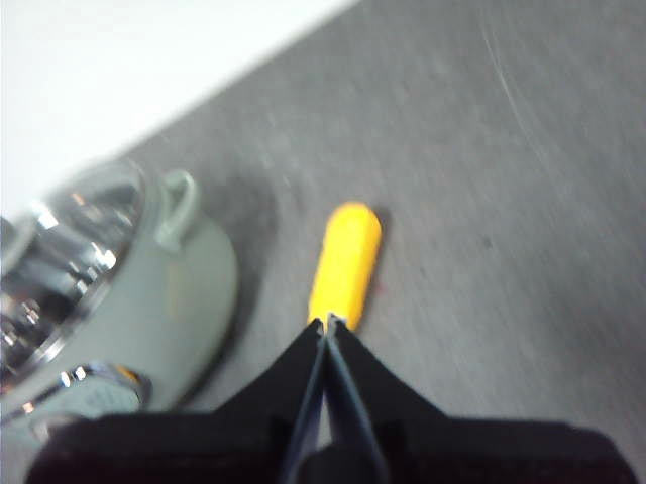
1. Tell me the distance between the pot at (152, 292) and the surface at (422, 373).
~20.2 centimeters.
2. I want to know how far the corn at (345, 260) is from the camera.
~35.5 centimeters.
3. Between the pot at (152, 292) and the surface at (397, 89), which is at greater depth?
The surface at (397, 89).
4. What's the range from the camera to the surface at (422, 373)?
~31.0 centimeters.
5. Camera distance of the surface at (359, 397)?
~8.5 centimeters.
